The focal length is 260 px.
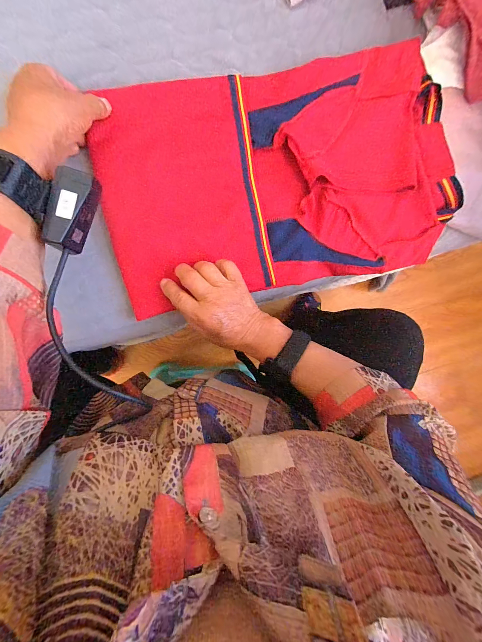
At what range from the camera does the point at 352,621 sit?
113 millimetres

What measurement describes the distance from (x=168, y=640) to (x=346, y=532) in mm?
122

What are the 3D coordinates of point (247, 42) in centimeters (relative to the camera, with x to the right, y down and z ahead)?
(0.9, -36.1, 33.5)

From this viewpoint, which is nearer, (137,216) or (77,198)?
(77,198)

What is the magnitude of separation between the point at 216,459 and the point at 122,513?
0.07 meters

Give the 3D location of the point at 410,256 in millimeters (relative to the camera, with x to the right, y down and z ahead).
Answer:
(250, -95, 382)

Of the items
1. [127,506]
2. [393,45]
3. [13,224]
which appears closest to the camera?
[127,506]

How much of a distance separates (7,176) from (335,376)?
1.176 feet

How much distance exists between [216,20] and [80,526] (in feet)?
1.77

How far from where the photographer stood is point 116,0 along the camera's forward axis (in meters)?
0.31

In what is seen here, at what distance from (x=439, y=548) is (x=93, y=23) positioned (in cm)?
59.6

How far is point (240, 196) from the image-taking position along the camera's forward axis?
0.33 metres

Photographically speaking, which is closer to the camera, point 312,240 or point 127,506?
point 127,506

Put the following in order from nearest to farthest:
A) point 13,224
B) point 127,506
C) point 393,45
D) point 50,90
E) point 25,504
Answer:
point 25,504, point 127,506, point 13,224, point 50,90, point 393,45

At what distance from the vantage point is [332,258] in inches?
14.57

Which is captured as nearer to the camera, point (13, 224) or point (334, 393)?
point (13, 224)

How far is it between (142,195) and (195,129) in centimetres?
10.5

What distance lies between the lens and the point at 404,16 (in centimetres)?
35.3

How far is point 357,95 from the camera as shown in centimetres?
34.2

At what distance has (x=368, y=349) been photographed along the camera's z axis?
1.323ft

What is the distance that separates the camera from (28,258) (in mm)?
218

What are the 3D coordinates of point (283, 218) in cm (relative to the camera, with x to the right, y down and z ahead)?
(5.7, -13.4, 33.9)

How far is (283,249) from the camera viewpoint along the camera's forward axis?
1.158ft
